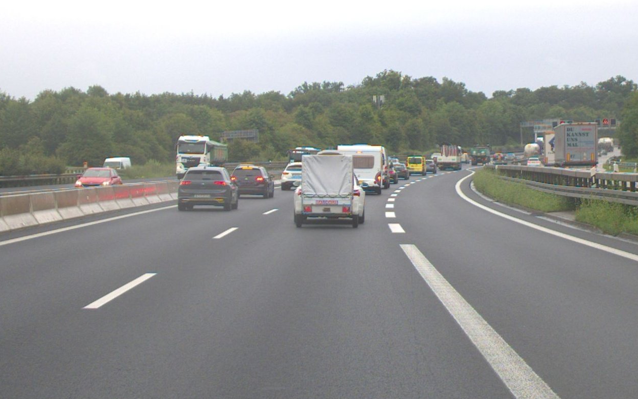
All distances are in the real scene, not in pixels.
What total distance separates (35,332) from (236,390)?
462 centimetres

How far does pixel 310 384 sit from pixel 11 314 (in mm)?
6477

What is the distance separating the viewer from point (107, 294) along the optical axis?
20.3m

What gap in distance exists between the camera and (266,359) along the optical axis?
13745mm

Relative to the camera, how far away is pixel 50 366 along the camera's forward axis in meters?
13.1

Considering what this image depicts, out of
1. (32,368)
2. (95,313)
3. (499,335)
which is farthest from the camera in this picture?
(95,313)

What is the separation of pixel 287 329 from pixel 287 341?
760 mm

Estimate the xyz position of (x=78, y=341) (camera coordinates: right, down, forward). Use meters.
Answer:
(-2.13, 1.25, 15.51)

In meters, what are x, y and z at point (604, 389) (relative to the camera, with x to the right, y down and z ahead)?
(1.98, 1.30, 12.04)

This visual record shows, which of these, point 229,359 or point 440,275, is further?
point 440,275

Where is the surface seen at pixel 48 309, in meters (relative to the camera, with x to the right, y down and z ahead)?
(-2.95, 1.19, 19.10)

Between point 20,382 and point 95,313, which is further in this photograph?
point 95,313

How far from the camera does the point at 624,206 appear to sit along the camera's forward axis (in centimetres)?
4352

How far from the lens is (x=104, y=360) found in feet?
45.8

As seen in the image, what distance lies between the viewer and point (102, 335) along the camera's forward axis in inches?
613

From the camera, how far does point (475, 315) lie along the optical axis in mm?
17814

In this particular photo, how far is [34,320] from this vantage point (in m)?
17.4

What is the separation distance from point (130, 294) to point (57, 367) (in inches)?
277

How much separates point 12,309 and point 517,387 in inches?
316

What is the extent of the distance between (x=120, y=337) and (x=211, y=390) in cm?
366

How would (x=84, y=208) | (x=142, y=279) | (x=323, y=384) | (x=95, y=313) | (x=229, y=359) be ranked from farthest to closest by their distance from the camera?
(x=84, y=208)
(x=142, y=279)
(x=95, y=313)
(x=229, y=359)
(x=323, y=384)

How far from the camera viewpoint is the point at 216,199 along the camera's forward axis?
185ft

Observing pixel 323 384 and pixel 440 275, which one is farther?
pixel 440 275
